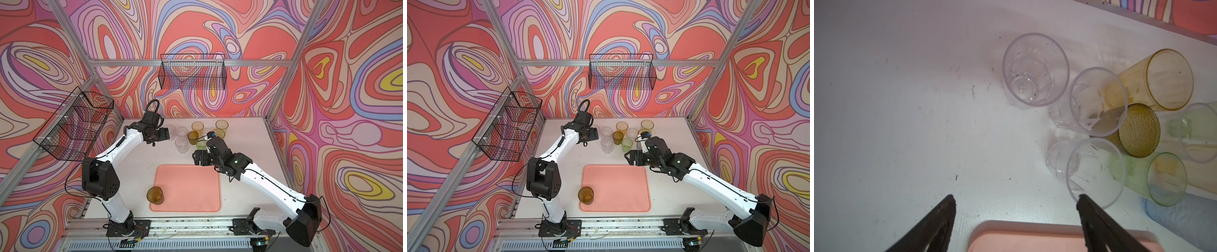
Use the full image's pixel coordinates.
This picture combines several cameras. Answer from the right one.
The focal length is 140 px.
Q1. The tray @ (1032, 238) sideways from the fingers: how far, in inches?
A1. right: 1.1 inches

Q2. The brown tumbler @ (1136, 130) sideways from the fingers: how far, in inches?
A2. right: 6.9 inches

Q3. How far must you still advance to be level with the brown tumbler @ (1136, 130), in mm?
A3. 115 millimeters

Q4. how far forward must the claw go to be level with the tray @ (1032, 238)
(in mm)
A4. 74 millimeters

